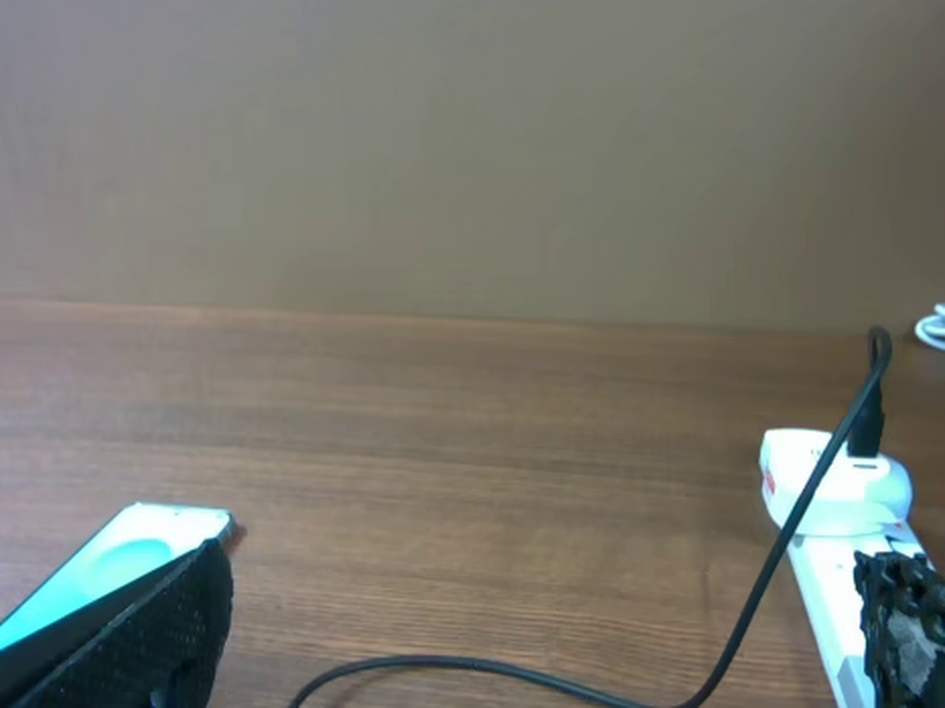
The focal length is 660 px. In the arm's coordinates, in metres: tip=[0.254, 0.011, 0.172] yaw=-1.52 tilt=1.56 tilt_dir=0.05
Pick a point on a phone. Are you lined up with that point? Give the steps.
Phone: pixel (153, 534)
Spot straight below the gripper: below the image
Offset right in the image ≈ -0.211 m
Offset up in the image ≈ 0.203 m
Image right, in the arm's axes = (cos(yaw), sin(yaw)) = (cos(-1.52), sin(-1.52)) = (0.051, -0.999)
Image up, in the arm's axes = (-sin(yaw), cos(yaw)) = (0.999, 0.051)
Move = offset right * image right + offset up * image up = -0.211 * (0.051, -0.999) + 0.203 * (0.999, 0.051) = (0.192, 0.221) m
Goal = tip + move = (0.254, 0.011) + (0.192, 0.221) = (0.446, 0.232) m
Distance to move = sqrt(0.192^2 + 0.221^2) = 0.293 m
Lined up (within 0.02 m)? 0.293 >= 0.02, so no
